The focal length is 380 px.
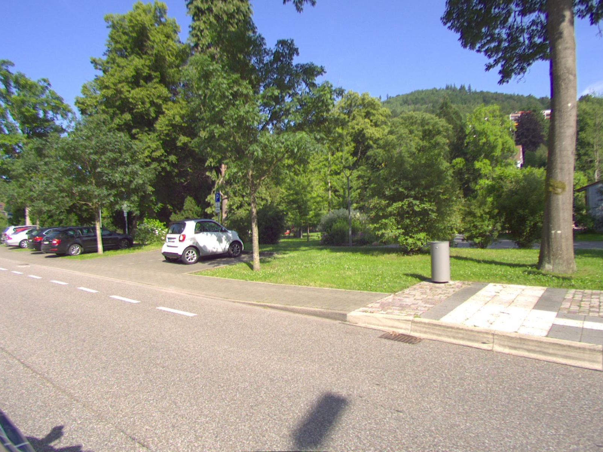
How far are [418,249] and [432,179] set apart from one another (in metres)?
2.30

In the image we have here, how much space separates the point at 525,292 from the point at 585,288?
105cm

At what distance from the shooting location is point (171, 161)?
34305 mm

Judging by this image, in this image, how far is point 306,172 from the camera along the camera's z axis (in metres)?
11.8

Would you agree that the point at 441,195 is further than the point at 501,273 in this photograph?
Yes

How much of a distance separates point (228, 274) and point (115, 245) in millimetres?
13374

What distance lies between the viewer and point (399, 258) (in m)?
11.2

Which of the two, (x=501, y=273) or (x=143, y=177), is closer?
(x=501, y=273)

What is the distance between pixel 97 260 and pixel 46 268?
80.8 inches

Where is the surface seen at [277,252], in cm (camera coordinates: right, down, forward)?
(-97, 100, 1483)

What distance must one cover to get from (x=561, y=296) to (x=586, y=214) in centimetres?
1673

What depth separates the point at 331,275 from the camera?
8.80 m

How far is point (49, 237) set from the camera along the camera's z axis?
18222 millimetres

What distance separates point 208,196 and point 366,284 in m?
30.5

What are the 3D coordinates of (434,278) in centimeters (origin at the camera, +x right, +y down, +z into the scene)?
(276, 106, 791)

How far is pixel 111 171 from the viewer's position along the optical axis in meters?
16.8

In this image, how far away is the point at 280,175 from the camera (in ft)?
33.2

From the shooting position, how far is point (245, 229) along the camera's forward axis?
20.0 metres

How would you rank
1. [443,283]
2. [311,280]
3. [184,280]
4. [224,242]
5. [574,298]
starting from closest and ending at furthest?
[574,298]
[443,283]
[311,280]
[184,280]
[224,242]

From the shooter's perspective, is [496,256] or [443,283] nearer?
[443,283]

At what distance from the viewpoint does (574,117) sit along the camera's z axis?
768cm

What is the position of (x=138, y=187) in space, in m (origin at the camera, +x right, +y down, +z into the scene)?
(-7.91, -1.84, 17.95)

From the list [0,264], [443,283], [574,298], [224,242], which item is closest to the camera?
[574,298]
